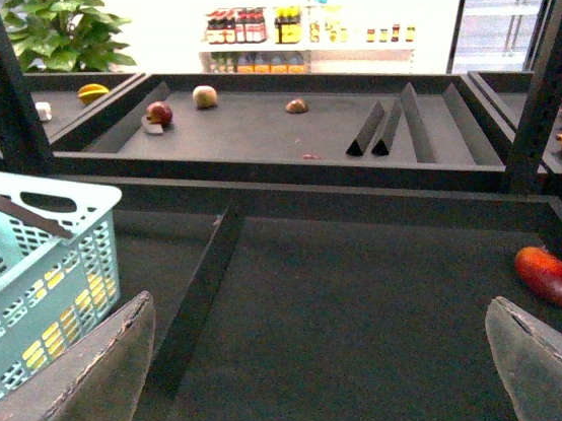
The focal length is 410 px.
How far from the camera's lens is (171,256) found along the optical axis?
0.749 metres

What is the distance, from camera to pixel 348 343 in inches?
22.55

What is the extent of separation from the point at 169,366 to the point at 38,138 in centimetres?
67.3

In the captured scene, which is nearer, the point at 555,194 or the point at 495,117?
the point at 555,194

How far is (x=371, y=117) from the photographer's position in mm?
1260

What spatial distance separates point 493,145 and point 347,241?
1.829ft

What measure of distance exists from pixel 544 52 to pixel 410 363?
0.546 m

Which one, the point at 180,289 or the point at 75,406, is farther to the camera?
the point at 180,289

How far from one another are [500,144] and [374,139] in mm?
329

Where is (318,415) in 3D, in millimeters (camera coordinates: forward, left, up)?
(484, -45, -250)

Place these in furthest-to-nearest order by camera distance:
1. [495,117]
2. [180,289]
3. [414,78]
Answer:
[414,78], [495,117], [180,289]

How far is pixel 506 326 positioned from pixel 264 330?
1.758ft

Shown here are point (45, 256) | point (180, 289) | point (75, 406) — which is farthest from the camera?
point (180, 289)

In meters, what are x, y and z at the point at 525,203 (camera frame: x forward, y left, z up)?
(0.745, -0.459, 0.013)

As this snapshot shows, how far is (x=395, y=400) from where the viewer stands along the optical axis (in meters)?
0.497

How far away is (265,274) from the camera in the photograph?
0.701 m

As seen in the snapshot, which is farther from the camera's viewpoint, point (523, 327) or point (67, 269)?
point (67, 269)

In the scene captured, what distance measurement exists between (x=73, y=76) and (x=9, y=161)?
860 millimetres

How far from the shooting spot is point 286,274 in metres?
0.700

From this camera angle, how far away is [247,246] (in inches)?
30.41

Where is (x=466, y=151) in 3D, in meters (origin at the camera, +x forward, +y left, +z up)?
(1.086, -0.502, 0.159)

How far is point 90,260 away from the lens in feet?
1.813

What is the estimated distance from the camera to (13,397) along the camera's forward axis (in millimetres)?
64
